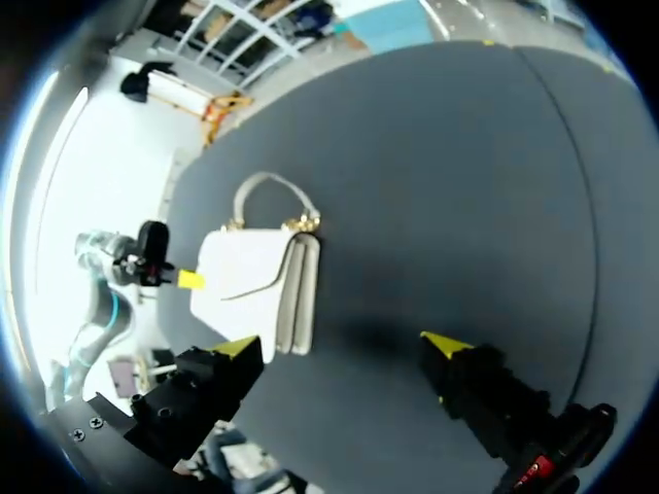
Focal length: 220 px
[request] Distance, the spot at pixel 177,334 to the bag seen at 252,283?
[reply] I'd say 20.8 inches.
[request] Length of the straight line joining the spot at pixel 219,94 and the spot at pixel 314,211?
[reply] Roughly 142.1 inches.
[request] Kindly provide the distance between the spot at pixel 306,219 and the spot at pixel 240,142.
[reply] Roughly 13.1 inches in a straight line.
[request] Work out how much farther the spot at pixel 219,94 lies from the camera than the spot at pixel 177,334 does.
[reply] The spot at pixel 219,94 sits 69.9 inches further back.
